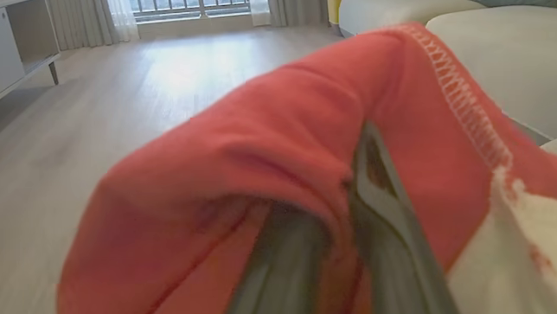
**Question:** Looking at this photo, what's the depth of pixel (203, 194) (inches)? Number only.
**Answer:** 3.2

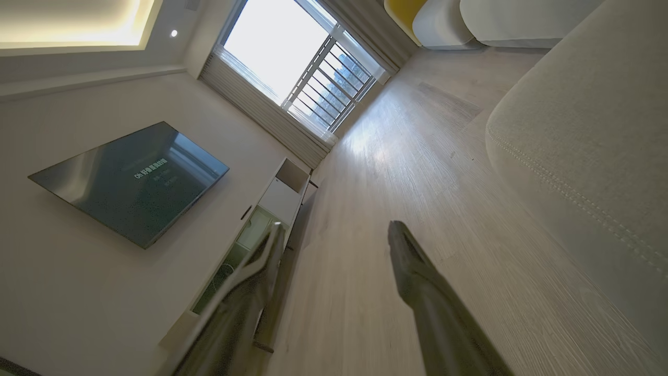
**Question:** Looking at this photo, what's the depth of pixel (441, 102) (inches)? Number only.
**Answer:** 60.7

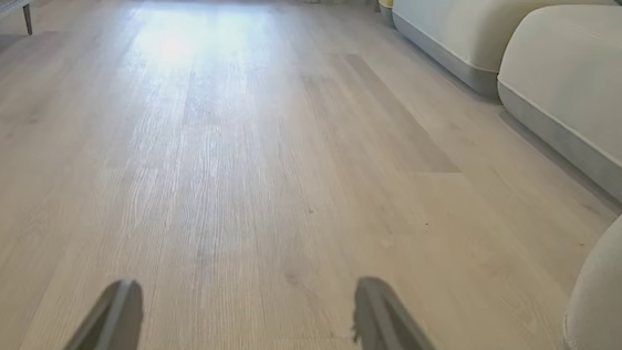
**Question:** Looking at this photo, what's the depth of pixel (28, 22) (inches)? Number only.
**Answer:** 96.0

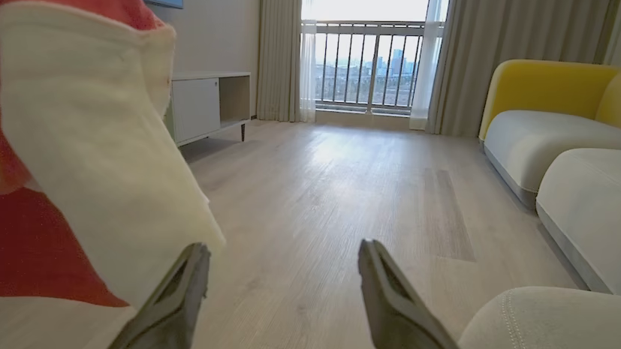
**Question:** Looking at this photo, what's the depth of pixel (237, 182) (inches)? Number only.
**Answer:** 75.2

